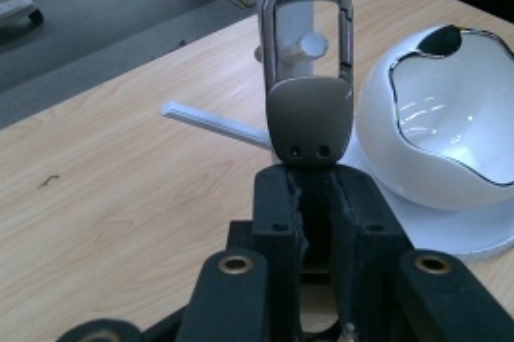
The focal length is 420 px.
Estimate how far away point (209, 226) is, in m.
0.329
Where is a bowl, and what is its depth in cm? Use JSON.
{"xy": [453, 111], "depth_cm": 33.5}
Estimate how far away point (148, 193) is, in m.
0.353
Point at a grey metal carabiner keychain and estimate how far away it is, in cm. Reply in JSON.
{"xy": [310, 100], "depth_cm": 10.5}
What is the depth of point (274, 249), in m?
0.081
